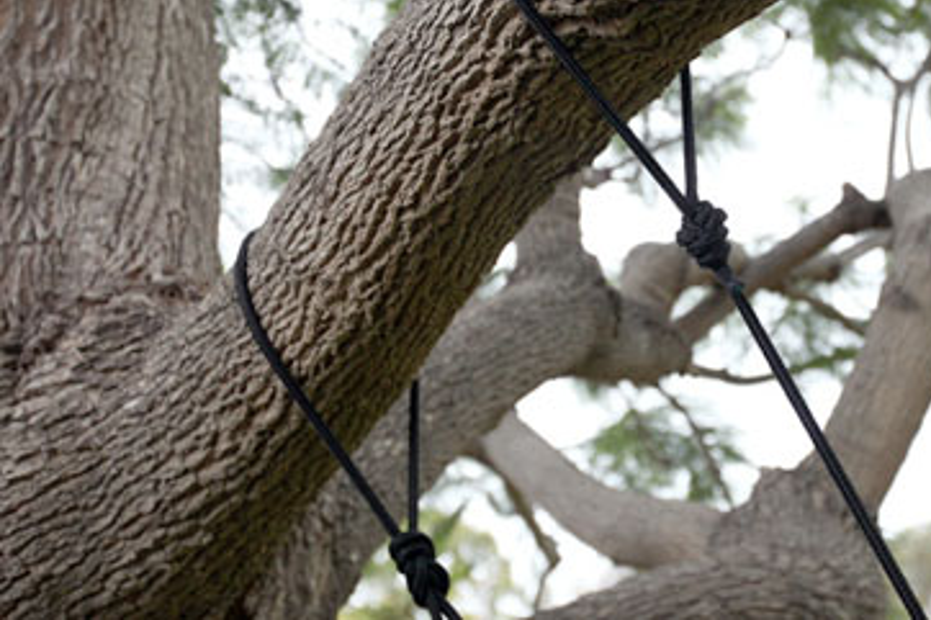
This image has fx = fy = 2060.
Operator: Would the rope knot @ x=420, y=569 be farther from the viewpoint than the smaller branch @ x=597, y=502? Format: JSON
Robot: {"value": false}
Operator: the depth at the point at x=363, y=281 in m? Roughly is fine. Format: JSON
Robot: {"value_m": 1.6}
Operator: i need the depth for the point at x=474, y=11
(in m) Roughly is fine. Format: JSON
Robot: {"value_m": 1.6}
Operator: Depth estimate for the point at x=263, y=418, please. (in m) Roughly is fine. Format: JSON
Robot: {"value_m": 1.7}
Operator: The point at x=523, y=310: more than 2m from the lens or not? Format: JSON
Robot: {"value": true}
